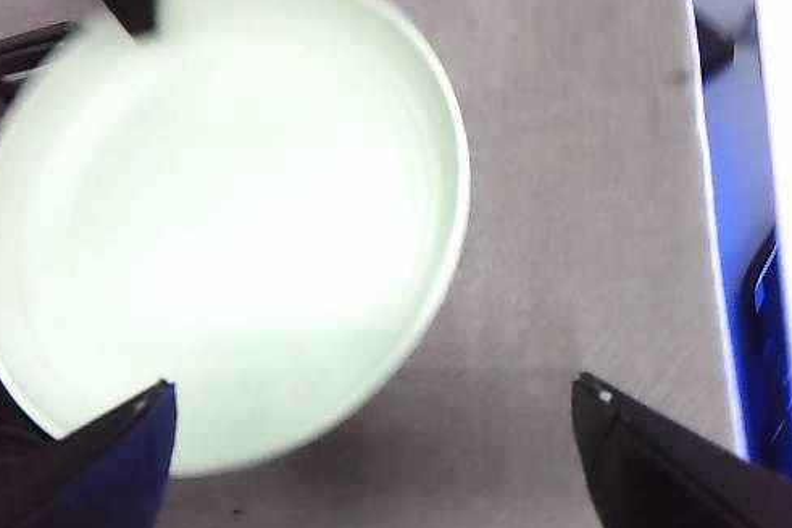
How deep is the pale green plate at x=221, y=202 relative to the fingertips, in the gripper's pointing direction? Measure in millimetres.
Answer: 164
Lateral offset direction of the pale green plate relative to the TCP: left or right?
Answer: left
